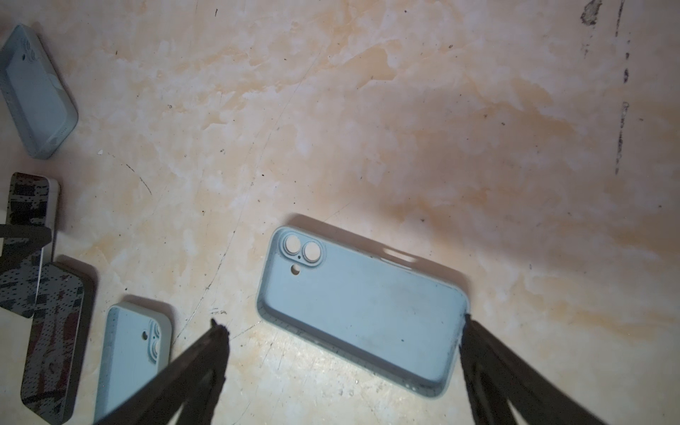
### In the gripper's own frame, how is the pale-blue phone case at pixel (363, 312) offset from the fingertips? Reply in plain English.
You'd move 1.6cm to the right, 5.9cm down and 6.5cm forward.

